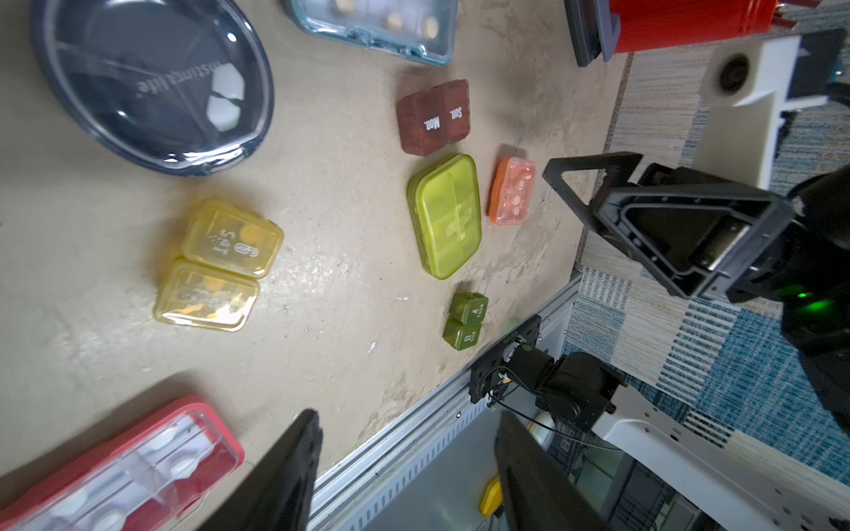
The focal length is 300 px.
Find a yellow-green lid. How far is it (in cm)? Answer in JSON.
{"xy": [444, 200], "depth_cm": 24.7}
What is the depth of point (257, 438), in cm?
20.8
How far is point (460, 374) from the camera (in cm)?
40.4
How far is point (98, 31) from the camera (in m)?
0.098
